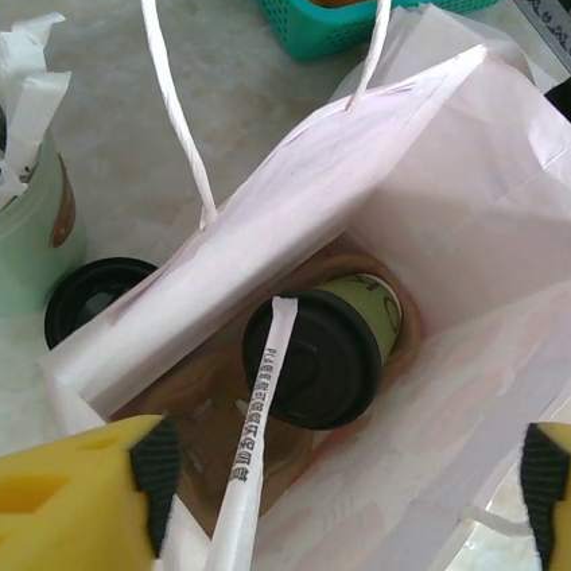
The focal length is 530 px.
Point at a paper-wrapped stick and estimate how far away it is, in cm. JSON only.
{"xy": [255, 431], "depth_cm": 19.1}
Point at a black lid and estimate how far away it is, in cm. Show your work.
Location: (89, 296)
Endpoints: (45, 323), (130, 257)
Size in pixels = sqrt((130 - 45)^2 + (323 - 257)^2) = 108 px
Actual size: about 6.8 cm
Distance from the camera = focal length * actual size / size in pixels = 530 * 6.8 / 108 = 33.4 cm
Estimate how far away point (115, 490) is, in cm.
7.2
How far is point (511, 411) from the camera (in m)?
0.21
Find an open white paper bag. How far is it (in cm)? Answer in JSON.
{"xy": [490, 236], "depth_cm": 29.8}
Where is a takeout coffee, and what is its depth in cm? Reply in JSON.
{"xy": [323, 354], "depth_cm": 30.5}
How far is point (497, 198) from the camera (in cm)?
27.6
